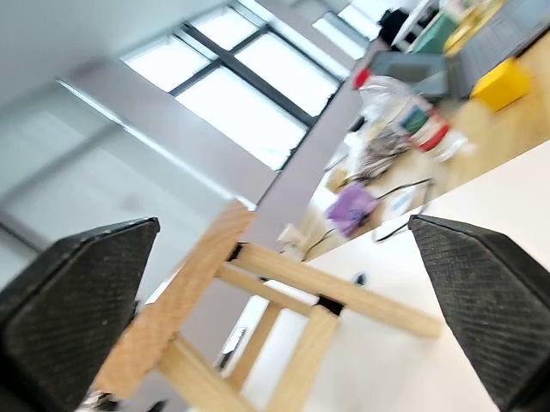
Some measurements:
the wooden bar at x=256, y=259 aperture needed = 2 cm
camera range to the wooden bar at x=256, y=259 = 24 cm
